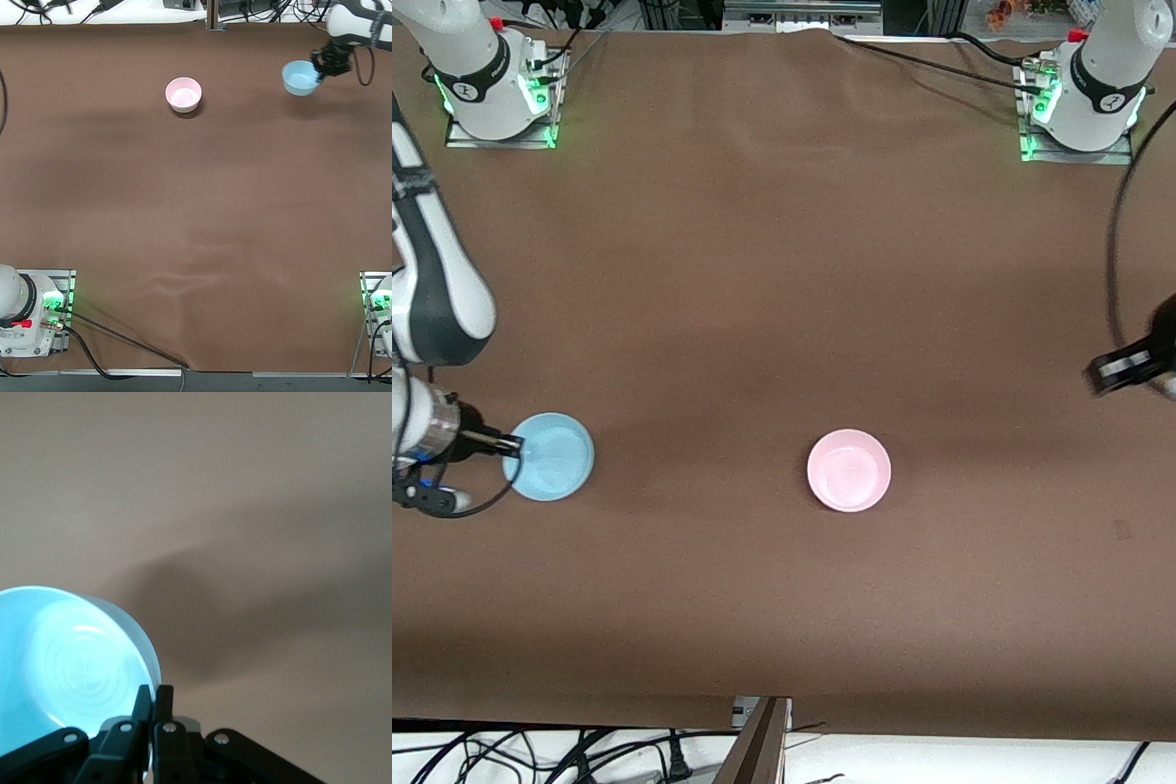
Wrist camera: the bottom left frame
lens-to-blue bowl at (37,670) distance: 19.7 cm
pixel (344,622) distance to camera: 26.0 cm
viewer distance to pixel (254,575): 25.7 cm
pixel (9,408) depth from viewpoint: 24.1 cm
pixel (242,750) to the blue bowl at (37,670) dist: 14.9 cm
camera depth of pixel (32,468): 25.1 cm
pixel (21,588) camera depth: 15.2 cm
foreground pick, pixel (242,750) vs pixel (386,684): pixel (242,750)
